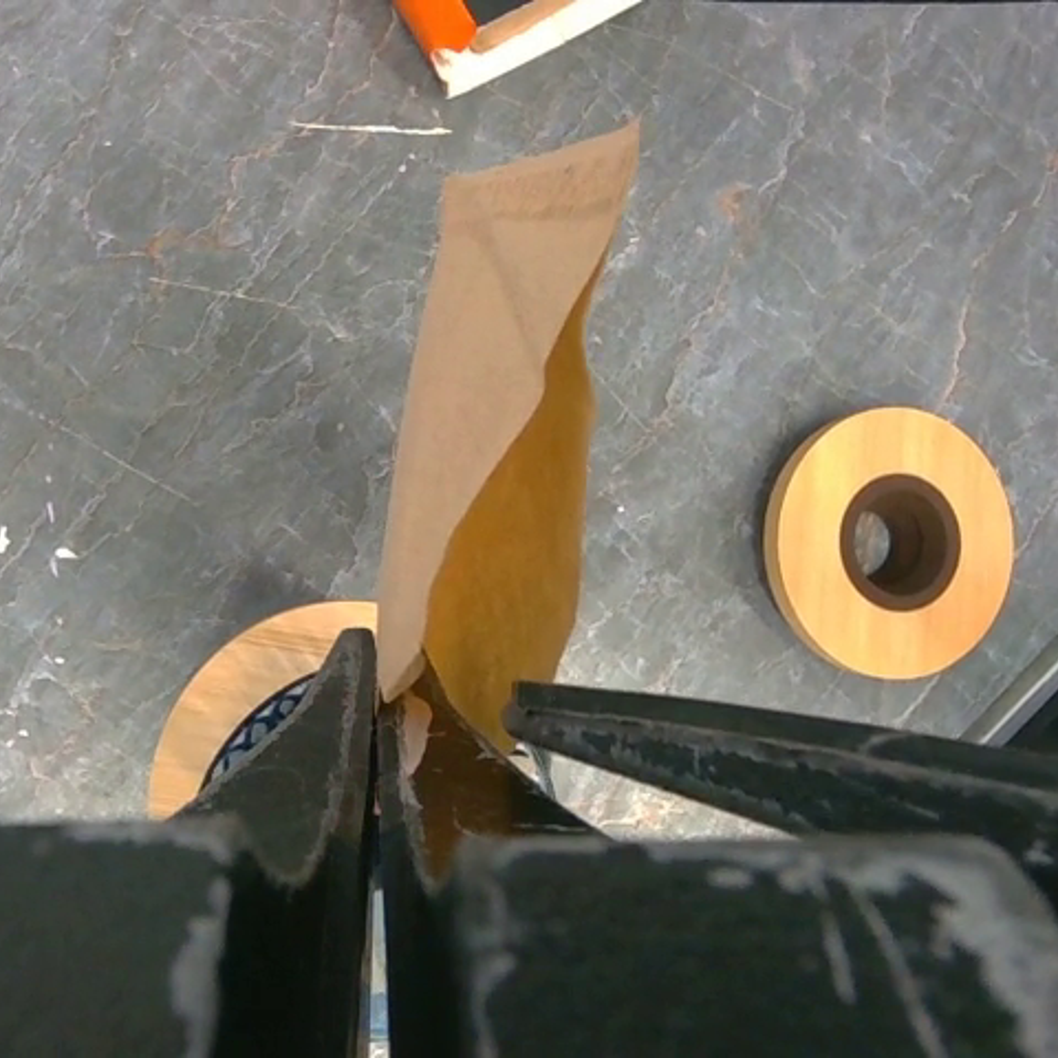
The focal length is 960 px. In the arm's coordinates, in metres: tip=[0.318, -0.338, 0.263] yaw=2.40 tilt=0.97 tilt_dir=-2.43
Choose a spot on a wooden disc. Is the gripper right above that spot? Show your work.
Wooden disc: at (898, 618)
Where the gripper would land: (281, 620)
Offset right in the image ≈ 0.269 m
Offset up in the image ≈ -0.002 m
Image right, in the arm's axes = (cos(yaw), sin(yaw)) = (cos(2.40), sin(2.40)) = (-0.737, 0.675)
Image up, in the arm's axes = (-sin(yaw), cos(yaw)) = (-0.675, -0.737)
Move = offset right × image right + offset up × image up = 0.269 × (-0.737, 0.675) + (-0.002) × (-0.675, -0.737) = (-0.197, 0.183) m
Goal = tip + move = (0.318, -0.338) + (-0.197, 0.183) = (0.121, -0.155) m
Length of the move = √((-0.197)² + 0.183²) = 0.269 m
Lined up (within 0.02 m)? 0.269 ≥ 0.02, so no
